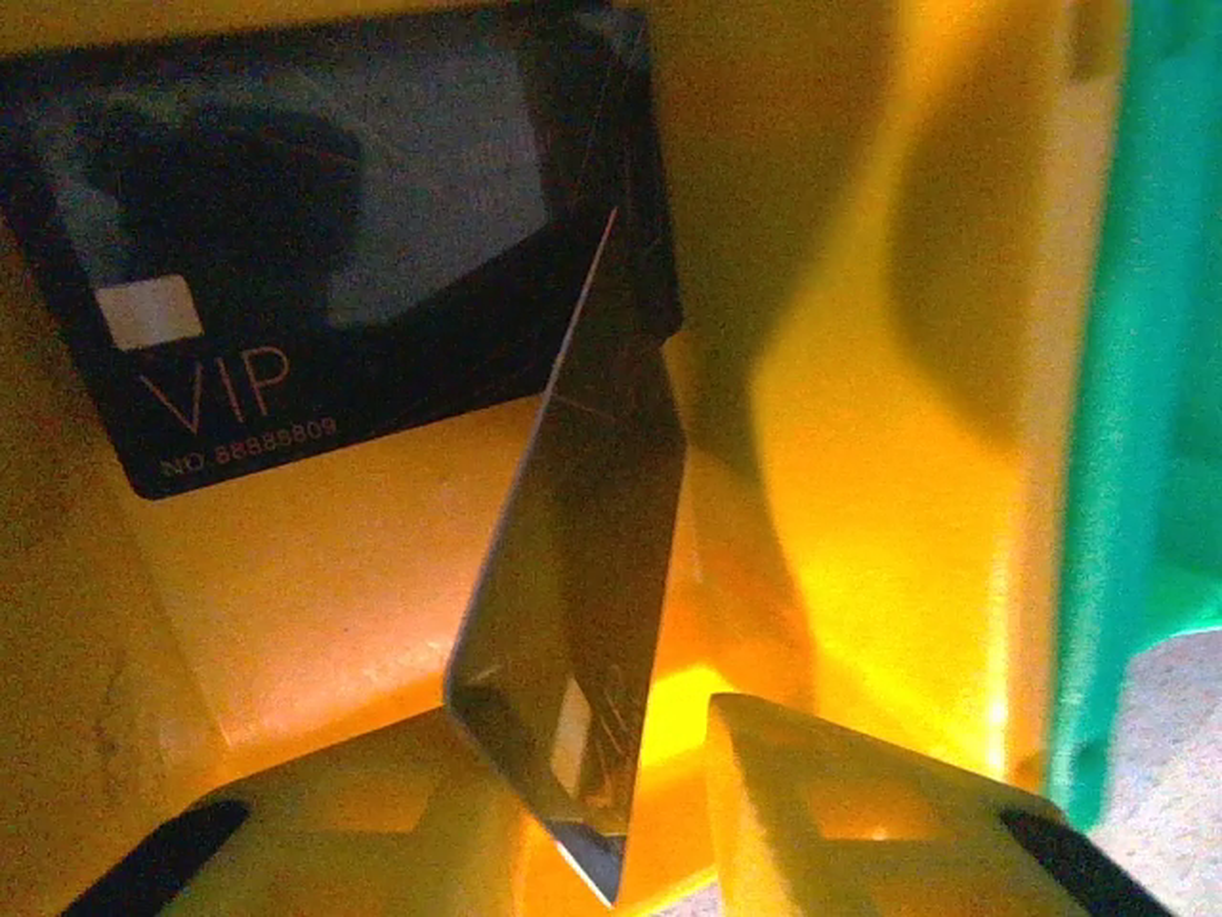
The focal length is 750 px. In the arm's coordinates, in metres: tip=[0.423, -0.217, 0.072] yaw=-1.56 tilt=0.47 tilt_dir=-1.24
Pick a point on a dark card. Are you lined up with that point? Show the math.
Dark card: pixel (583, 629)
Where the gripper would land: (621, 730)
Gap right in the image ≈ -0.003 m
Gap up in the image ≈ 0.013 m
Image right, in the arm's axes = (cos(yaw), sin(yaw)) = (cos(-1.56), sin(-1.56)) = (0.011, -1.000)
Image up, in the arm's axes = (-sin(yaw), cos(yaw)) = (1.000, 0.011)
Move = gap right × image right + gap up × image up = -0.003 × (0.011, -1.000) + 0.013 × (1.000, 0.011) = (0.013, 0.003) m
New position = tip + move = (0.423, -0.217) + (0.013, 0.003) = (0.436, -0.214) m
Distance to move = √(0.013² + 0.003²) = 0.013 m
Lined up (within 0.02 m)? 0.013 < 0.02, so yes
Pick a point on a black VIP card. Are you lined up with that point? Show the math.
Black VIP card: pixel (285, 287)
Where the gripper would land: (621, 730)
Gap right in the image ≈ -0.030 m
Gap up in the image ≈ 0.051 m
Image right, in the arm's axes = (cos(yaw), sin(yaw)) = (cos(-1.56), sin(-1.56)) = (0.011, -1.000)
Image up, in the arm's axes = (-sin(yaw), cos(yaw)) = (1.000, 0.011)
Move = gap right × image right + gap up × image up = -0.030 × (0.011, -1.000) + 0.051 × (1.000, 0.011) = (0.051, 0.031) m
New position = tip + move = (0.423, -0.217) + (0.051, 0.031) = (0.474, -0.186) m
Distance to move = √(0.051² + 0.031²) = 0.060 m
Lined up (within 0.02 m)? 0.060 ≥ 0.02, so no
